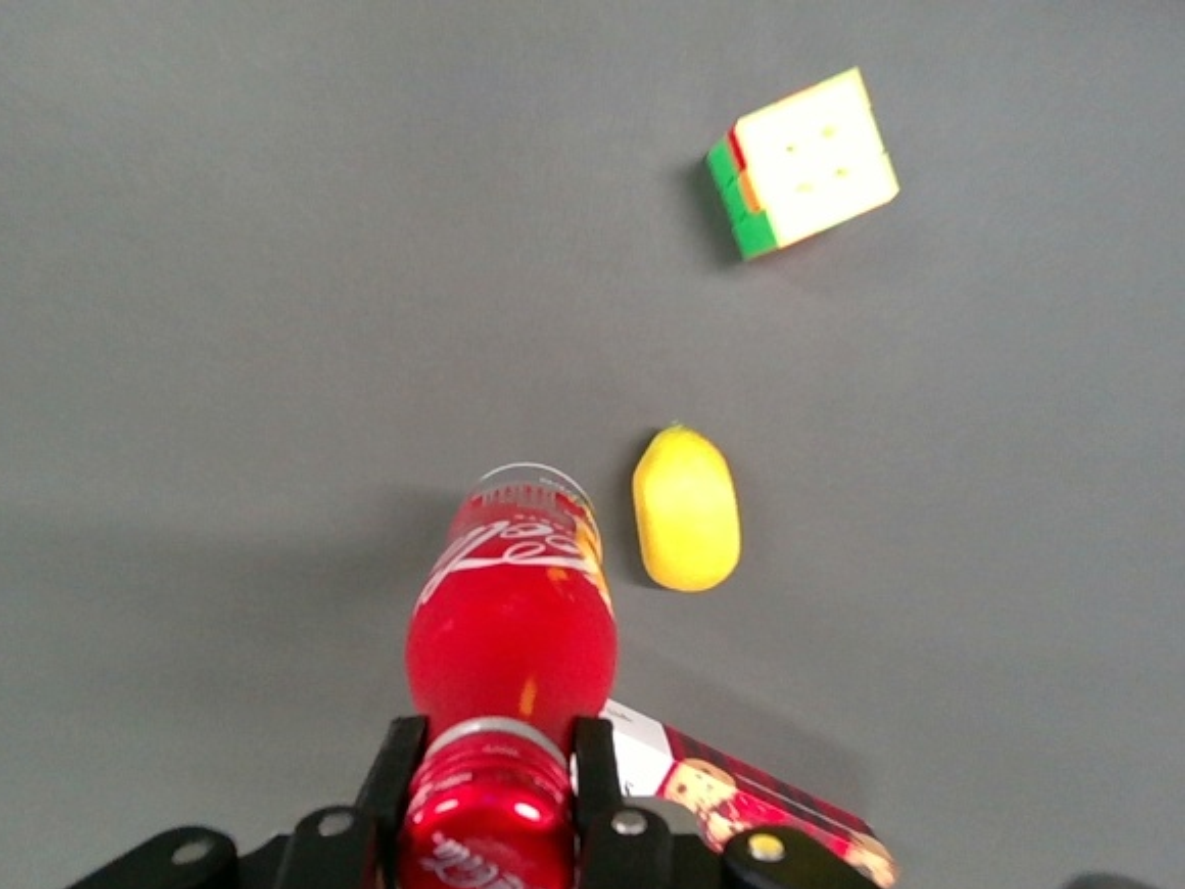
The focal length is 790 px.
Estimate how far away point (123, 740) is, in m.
0.44
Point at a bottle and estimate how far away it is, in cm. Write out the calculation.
Pixel: (511, 652)
Endpoints: (414, 700), (602, 705)
Size in pixels = √((602 - 414)² + (705 - 700)²) = 188 px
Physical size ≈ 3.9 cm
Depth = focal length × physical size / size in pixels = 790 × 3.9 / 188 = 16.4 cm
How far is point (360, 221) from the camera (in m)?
0.39
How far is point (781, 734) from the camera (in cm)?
45.2
